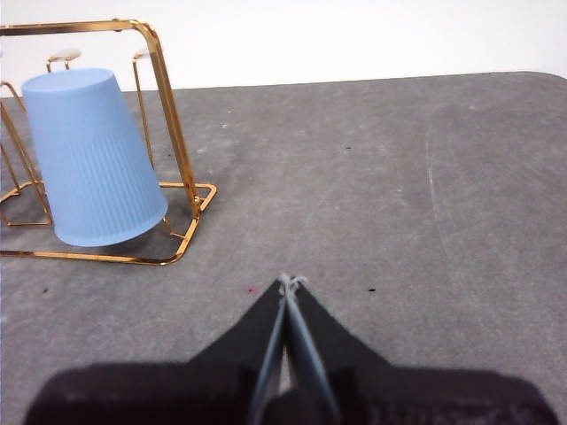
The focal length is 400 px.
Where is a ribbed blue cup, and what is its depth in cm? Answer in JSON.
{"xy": [104, 197], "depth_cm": 27.1}
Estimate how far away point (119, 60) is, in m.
0.718
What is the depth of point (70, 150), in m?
0.253
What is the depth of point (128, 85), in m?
0.742
